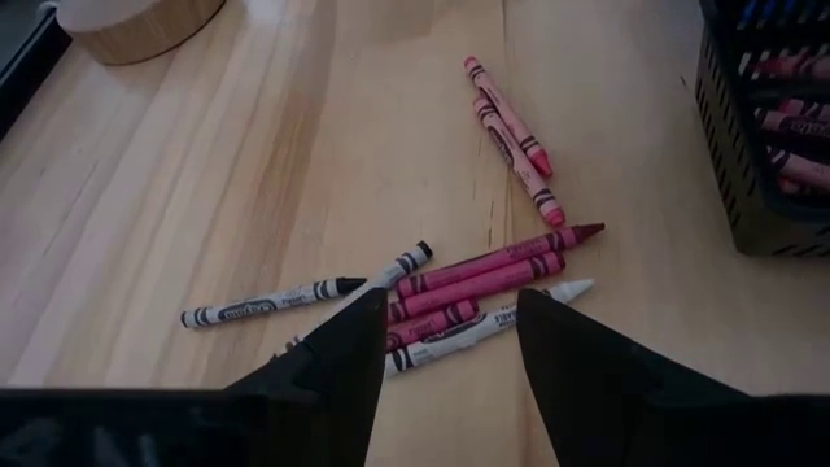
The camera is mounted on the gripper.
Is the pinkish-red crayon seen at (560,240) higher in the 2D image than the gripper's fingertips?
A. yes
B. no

A

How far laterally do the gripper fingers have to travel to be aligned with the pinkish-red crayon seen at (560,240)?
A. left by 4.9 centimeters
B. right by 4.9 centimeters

B

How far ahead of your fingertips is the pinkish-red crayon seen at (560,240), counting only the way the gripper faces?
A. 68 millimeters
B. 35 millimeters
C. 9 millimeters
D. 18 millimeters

A

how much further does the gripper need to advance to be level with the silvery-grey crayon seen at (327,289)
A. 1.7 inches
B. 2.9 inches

B

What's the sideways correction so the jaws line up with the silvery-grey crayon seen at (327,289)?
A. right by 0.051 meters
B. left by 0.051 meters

B

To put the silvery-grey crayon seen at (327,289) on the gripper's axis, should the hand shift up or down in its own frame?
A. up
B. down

B

